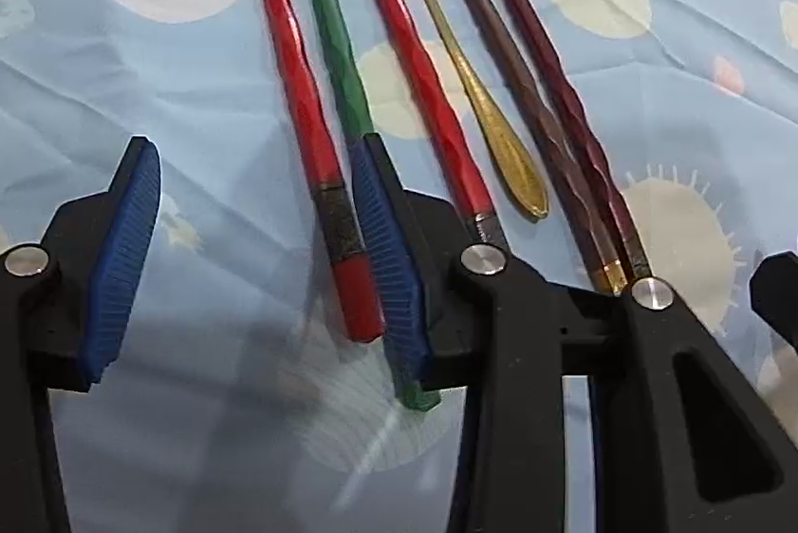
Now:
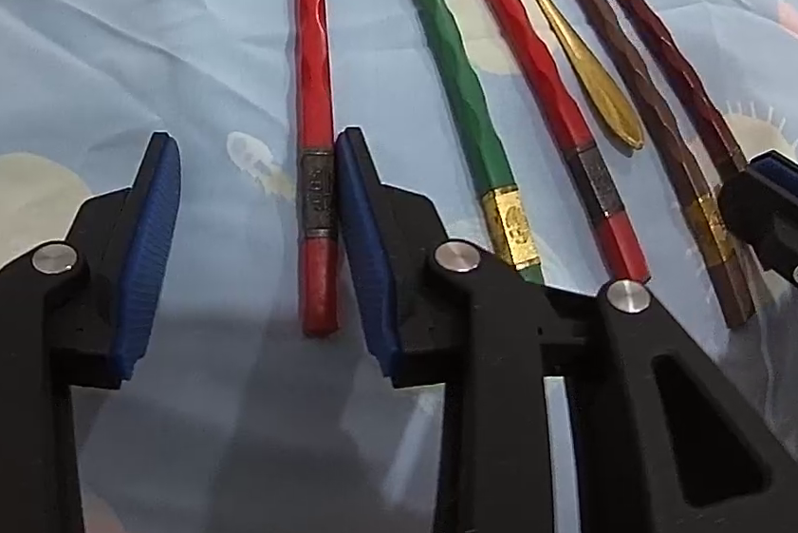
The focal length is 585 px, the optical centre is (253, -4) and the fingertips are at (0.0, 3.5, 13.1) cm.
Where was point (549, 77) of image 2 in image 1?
[455, 144]
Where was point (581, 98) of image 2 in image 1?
[487, 165]
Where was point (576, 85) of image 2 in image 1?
[484, 151]
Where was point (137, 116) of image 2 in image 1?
[51, 161]
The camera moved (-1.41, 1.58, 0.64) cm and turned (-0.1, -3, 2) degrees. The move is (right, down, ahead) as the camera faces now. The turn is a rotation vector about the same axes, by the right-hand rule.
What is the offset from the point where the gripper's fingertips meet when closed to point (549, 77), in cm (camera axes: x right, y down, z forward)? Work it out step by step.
In image 1: (455, 144)
Lens distortion: large, but it has little effect on this depth
Corrected for the turn = (455, 144) rotated by (0.1, 3, -2) degrees = (495, 138)
Parallax in y = 138 - 77 = 61 px
Pixels from centre = 138 - (-4) = 142 px
Depth = (focal length * move down - pixels from centre * move ahead) / parallax = (585 * 1.58 - 142 * 0.64) / 61 = (924.3 - 90.88) / 61 = 833.42 / 61 = 13.7 cm
Right of the camera: about 7.7 cm
Down from the camera: about 2.1 cm
Offset = (right, down, depth) - fingertips = (7.7, 2.1, 13.7) - (0.0, 3.5, 13.1) = (7.7, -1.4, 0.6) cm
Between the fingers? no
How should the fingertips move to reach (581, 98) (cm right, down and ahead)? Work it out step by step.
In image 1: (487, 165)
Lens distortion: large, but it has little effect on this depth
Corrected for the turn = (487, 165) rotated by (0.1, 3, -2) degrees = (529, 159)
Parallax in y = 159 - 98 = 61 px
Pixels from centre = 159 - (-4) = 163 px
Depth = (focal length * move down - pixels from centre * move ahead) / parallax = (585 * 1.58 - 163 * 0.64) / 61 = (924.3 - 104.32) / 61 = 819.98 / 61 = 13.4 cm
Right of the camera: about 8.6 cm
Down from the camera: about 2.7 cm
Offset = (right, down, depth) - fingertips = (8.6, 2.7, 13.4) - (0.0, 3.5, 13.1) = (8.6, -0.8, 0.3) cm
Between the fingers? no
